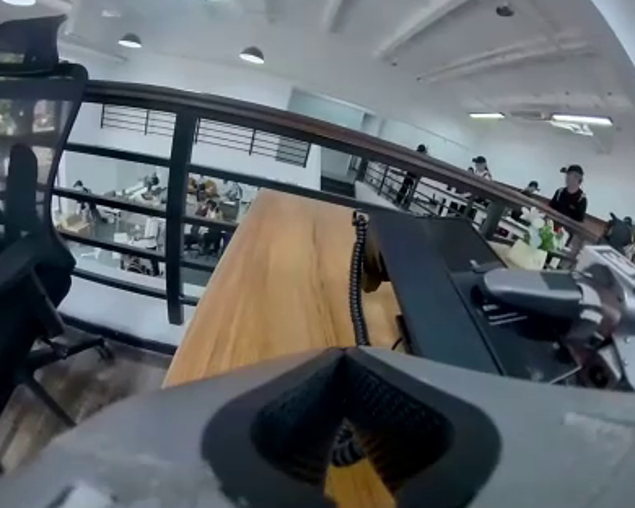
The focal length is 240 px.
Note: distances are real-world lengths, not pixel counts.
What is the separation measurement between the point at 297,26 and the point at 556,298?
6243 mm

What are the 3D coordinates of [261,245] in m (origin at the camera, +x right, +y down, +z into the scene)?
(-0.092, -0.014, 0.401)

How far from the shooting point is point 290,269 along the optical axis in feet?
1.175

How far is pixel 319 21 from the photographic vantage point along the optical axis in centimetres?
373.3

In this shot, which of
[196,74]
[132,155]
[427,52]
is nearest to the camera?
[132,155]

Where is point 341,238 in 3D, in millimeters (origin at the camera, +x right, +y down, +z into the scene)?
(49, -32, 506)

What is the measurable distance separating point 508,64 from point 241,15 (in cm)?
538.8

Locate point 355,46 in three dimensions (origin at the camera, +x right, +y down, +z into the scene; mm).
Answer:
(821, -4654, 4338)

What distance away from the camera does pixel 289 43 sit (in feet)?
13.957

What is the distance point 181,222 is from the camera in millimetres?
833

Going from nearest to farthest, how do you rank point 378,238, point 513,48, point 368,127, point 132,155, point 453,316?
point 453,316 < point 378,238 < point 132,155 < point 513,48 < point 368,127

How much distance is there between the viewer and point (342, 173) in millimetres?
6770

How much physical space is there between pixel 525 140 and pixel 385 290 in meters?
6.468

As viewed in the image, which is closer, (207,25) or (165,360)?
(165,360)

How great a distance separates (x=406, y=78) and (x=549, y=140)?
3608mm

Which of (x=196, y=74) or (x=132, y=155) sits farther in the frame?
(x=196, y=74)

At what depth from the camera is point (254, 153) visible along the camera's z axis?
5.611 m

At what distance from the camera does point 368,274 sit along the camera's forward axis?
27.6 cm

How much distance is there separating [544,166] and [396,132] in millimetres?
3567

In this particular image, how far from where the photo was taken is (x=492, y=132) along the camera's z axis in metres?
4.831

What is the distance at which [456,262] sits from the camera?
7.91 inches

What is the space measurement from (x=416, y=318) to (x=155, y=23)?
7100 millimetres

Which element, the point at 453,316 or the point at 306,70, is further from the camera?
the point at 306,70
